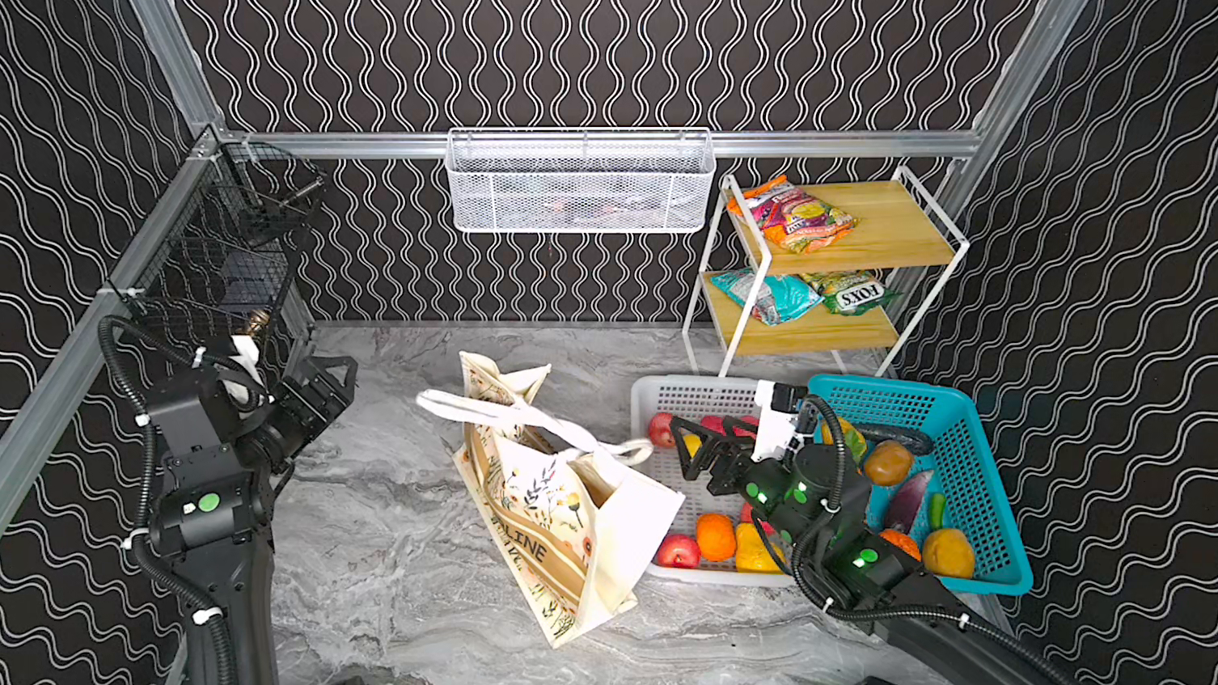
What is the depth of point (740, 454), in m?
0.655
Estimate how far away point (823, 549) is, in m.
0.578
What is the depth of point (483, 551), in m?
0.928
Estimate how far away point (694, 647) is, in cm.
84.1
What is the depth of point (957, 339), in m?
1.020
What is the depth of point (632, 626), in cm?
86.1
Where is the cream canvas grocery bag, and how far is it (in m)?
(574, 540), 0.746 m
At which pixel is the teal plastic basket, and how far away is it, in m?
(945, 417), 1.011 m
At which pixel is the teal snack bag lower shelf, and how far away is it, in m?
(777, 299), 1.018 m
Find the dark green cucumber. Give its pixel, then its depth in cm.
(919, 445), 100.4 cm
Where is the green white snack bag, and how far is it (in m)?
(847, 293), 1.017 m
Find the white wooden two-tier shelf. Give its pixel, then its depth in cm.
(784, 286), 101.7 cm
